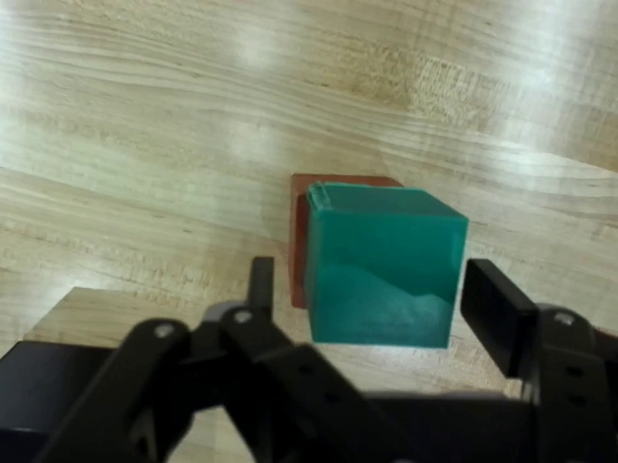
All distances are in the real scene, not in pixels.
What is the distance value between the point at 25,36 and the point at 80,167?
2.47 inches

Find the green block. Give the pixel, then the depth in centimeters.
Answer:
(389, 272), 15.4 centimeters

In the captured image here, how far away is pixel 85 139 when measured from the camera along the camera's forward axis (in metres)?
0.223

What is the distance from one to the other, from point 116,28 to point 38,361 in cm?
16.7

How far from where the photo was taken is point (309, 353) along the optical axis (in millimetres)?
98

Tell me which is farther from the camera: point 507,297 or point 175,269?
point 175,269

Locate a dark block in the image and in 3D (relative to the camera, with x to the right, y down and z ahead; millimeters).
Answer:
(25, 385), at (-132, 72, 213)

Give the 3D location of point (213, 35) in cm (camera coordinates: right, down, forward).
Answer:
(-4.4, -9.0, 21.4)

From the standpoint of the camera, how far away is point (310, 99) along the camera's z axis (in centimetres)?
22.4

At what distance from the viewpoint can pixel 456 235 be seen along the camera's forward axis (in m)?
0.151

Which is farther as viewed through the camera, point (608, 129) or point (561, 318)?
point (608, 129)

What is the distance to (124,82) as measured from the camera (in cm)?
21.8

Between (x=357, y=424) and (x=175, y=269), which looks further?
(x=175, y=269)

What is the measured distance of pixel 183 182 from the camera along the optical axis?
231mm

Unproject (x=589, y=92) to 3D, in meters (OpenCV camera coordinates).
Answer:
(0.132, -0.066, 0.229)

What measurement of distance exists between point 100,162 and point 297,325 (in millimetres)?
130

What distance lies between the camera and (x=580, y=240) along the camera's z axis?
0.249 meters

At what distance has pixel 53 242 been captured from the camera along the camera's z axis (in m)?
0.236

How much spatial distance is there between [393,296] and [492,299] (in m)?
0.030
